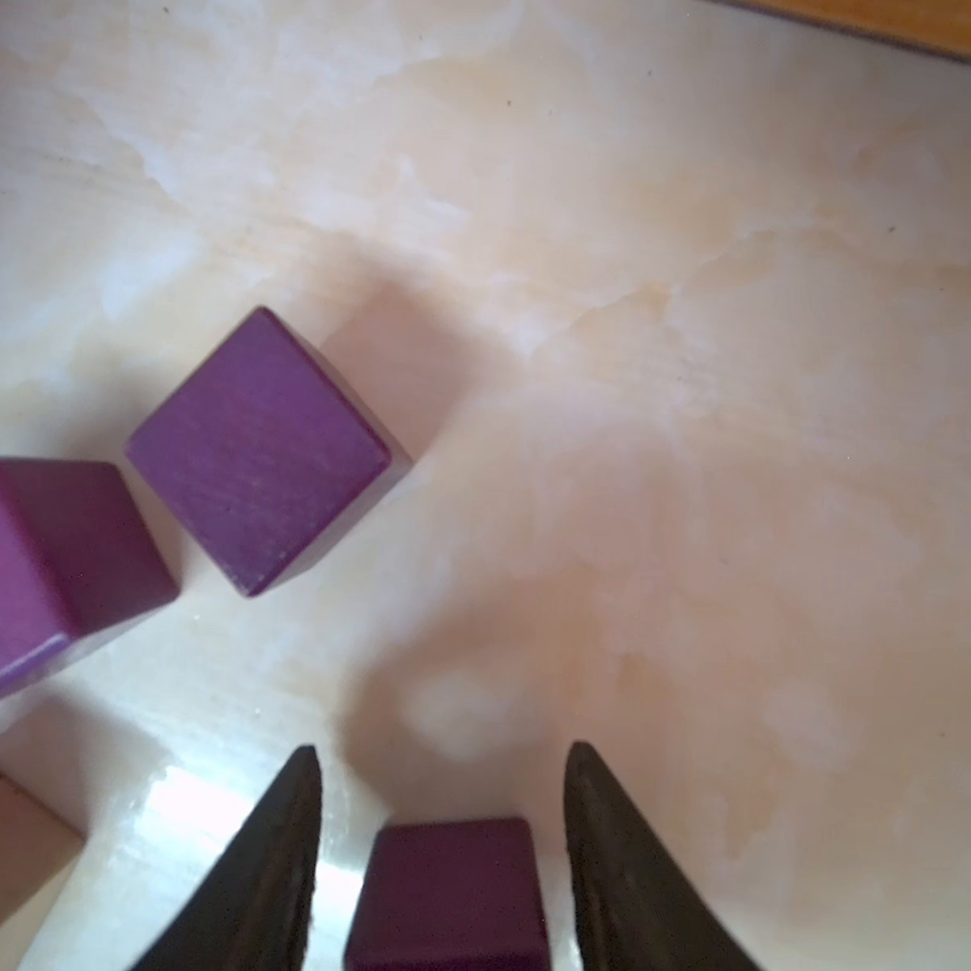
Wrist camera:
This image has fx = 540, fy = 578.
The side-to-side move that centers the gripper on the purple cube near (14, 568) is 2.4 inches to the left.
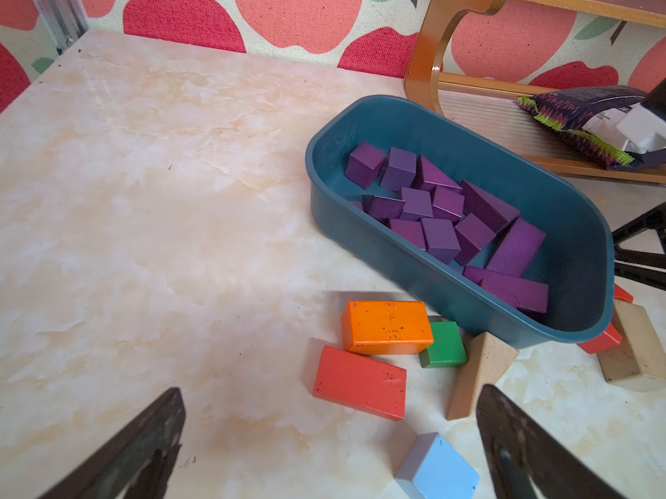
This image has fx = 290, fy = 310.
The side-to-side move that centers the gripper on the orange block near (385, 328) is 1.6 inches to the right.
